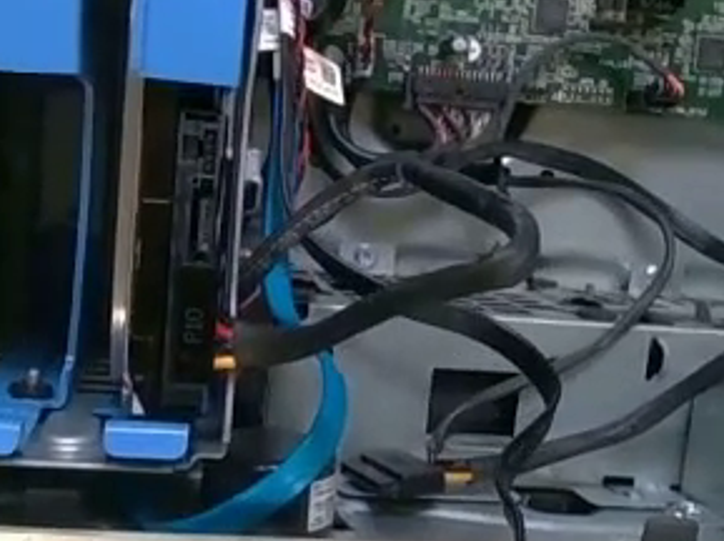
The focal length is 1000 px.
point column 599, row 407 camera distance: 27 centimeters
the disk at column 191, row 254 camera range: 19 centimeters
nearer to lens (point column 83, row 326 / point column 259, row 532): Point column 259, row 532
